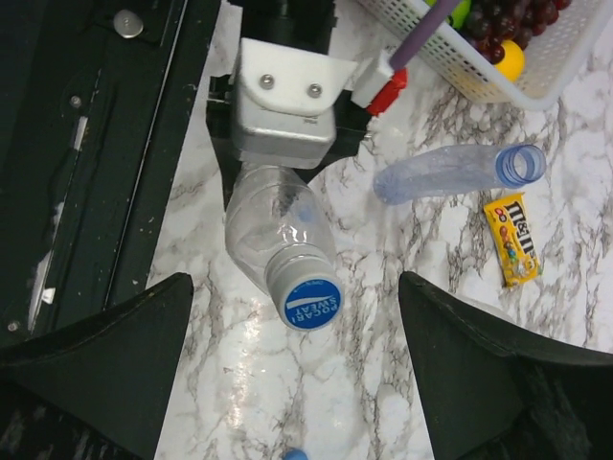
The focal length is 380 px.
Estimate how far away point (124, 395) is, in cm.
9.5
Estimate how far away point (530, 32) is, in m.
0.471
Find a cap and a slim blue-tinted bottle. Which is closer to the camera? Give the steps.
Cap: pixel (311, 304), depth ≈ 15.6 cm
Slim blue-tinted bottle: pixel (450, 172), depth ≈ 34.4 cm
Depths: 15.6 < 34.4
Answer: cap
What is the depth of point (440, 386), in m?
0.103
